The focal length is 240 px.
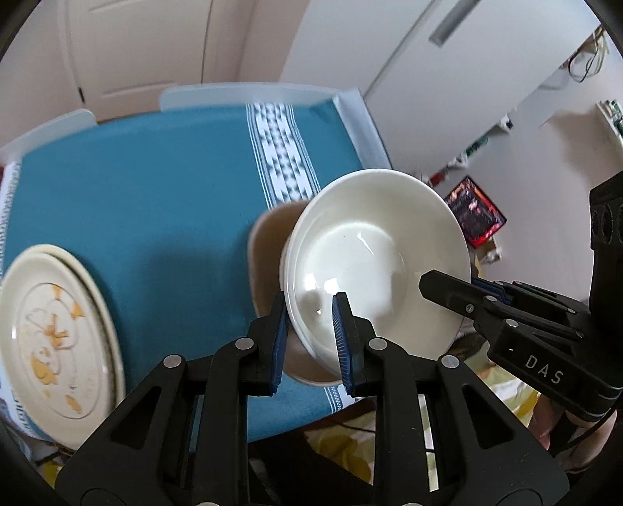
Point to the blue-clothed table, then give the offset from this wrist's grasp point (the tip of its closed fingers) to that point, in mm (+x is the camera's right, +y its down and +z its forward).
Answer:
[156,202], offset (-146, -70, 62)

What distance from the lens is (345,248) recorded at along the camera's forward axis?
0.16 metres

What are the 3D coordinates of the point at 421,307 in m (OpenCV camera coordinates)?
(0.077, 0.047, 0.149)

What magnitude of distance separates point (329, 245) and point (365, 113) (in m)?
0.22

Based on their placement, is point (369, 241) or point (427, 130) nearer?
point (369, 241)

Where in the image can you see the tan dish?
[265, 257]

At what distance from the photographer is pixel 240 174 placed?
234mm

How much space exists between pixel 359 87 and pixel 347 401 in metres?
0.54

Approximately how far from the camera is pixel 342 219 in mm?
152

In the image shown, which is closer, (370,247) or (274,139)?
(370,247)

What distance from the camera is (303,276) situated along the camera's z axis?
0.14m

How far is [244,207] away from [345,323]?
16.7 cm

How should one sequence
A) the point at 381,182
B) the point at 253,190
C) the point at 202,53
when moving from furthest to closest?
1. the point at 202,53
2. the point at 253,190
3. the point at 381,182

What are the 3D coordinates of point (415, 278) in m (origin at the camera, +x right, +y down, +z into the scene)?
(0.076, 0.028, 0.161)

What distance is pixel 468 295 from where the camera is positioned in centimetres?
11.6

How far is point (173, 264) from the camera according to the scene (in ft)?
0.60

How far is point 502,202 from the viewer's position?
2.689 ft

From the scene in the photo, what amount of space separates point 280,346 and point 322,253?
0.249 ft

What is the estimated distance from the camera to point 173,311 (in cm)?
17.2
